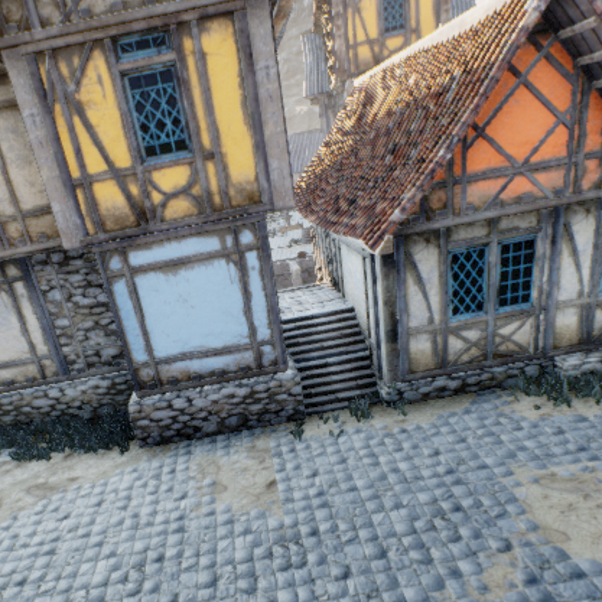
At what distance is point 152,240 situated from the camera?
7822 mm

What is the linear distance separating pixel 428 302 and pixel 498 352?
184 cm

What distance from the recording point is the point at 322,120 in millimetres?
24109

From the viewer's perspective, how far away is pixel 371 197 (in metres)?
8.70

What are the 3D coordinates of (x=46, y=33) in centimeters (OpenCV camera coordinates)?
(-376, -388, 683)

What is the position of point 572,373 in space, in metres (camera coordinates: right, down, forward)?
(4.87, 1.39, 9.12)

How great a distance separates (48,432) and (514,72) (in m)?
10.5

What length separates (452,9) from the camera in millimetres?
23789

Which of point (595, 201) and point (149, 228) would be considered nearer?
point (149, 228)

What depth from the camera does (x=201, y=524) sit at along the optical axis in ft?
21.2

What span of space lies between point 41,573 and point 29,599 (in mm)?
428

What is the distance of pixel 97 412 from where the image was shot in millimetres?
9906

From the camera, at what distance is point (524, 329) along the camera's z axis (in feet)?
30.7

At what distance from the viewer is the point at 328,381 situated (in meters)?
9.57

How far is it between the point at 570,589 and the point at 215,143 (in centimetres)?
758

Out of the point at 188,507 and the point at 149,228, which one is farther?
the point at 149,228

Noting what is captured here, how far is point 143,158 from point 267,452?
546 cm

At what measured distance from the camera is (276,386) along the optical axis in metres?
8.71

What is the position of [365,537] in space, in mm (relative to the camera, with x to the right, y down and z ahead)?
(850, 3183, 6021)

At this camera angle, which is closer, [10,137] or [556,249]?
[10,137]

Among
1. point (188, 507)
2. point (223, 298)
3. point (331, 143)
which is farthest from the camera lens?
point (331, 143)

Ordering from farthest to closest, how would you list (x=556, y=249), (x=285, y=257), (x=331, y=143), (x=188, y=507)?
1. (x=285, y=257)
2. (x=331, y=143)
3. (x=556, y=249)
4. (x=188, y=507)

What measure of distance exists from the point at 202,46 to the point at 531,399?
8.14 meters
